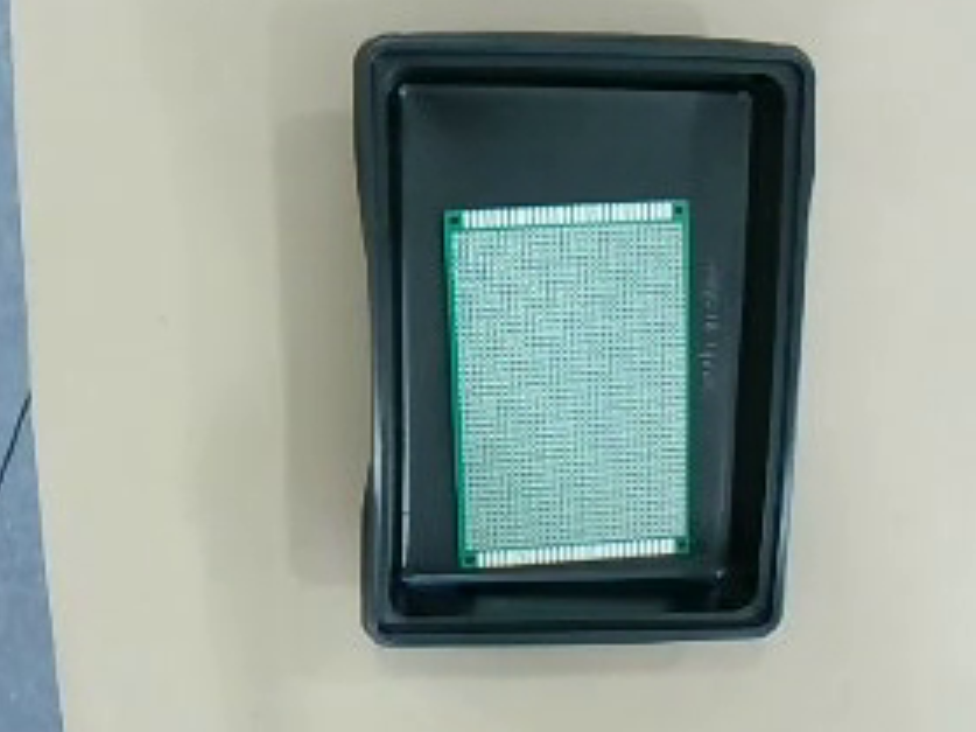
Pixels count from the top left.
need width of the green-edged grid About 0.079m
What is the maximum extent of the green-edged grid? About 0.120m
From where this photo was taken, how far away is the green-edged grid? About 0.406m
